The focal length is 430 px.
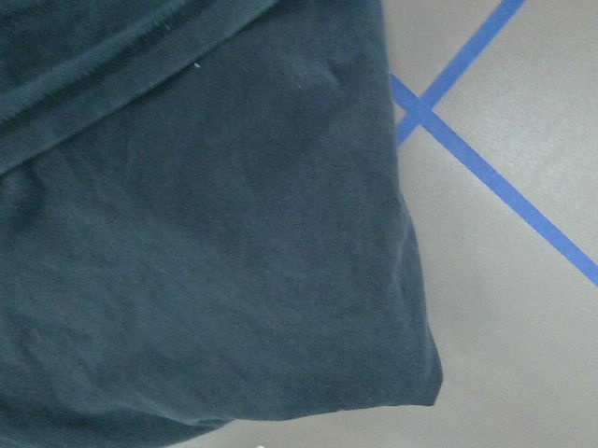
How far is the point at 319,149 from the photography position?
0.766 ft

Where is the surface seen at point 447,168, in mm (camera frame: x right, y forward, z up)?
(89, 261, 33)

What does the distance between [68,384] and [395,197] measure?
245 mm

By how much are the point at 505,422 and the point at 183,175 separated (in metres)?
0.31

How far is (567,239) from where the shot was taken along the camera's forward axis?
0.28 metres

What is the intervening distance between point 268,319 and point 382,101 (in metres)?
0.14

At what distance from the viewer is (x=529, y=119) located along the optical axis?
0.25 m

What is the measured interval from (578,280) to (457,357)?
9.8 cm

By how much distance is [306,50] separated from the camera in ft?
0.73

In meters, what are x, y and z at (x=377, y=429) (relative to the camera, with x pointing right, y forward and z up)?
(0.060, 0.335, -0.161)

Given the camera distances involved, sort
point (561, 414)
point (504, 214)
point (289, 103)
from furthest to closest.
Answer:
point (561, 414)
point (504, 214)
point (289, 103)

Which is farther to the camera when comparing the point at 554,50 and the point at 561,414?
the point at 561,414

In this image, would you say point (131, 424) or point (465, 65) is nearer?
point (465, 65)

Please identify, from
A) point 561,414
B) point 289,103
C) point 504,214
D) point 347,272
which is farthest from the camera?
point 561,414

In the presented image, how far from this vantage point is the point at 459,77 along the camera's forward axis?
0.24 m

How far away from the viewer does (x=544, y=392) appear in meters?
0.33

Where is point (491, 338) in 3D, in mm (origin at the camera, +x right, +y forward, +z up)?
(137, 309, -83)

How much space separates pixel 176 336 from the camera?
276 mm

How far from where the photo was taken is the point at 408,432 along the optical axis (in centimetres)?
33.8

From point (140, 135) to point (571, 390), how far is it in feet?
1.17

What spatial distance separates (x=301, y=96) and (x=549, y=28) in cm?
14.1

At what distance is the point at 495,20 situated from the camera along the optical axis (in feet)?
0.76

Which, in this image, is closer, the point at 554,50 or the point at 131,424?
the point at 554,50
